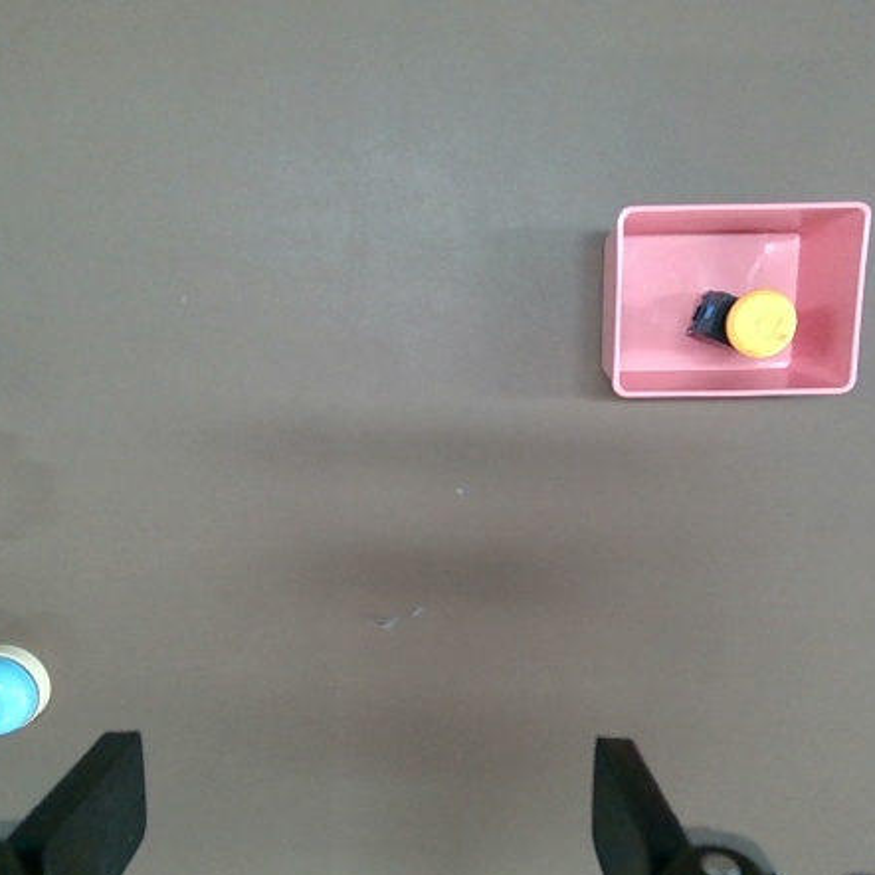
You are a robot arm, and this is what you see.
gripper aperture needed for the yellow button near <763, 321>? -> My estimate is 4.0 cm.
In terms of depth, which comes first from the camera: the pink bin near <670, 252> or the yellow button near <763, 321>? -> Looks like the yellow button.
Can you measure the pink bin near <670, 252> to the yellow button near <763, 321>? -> 9.9 cm or so.
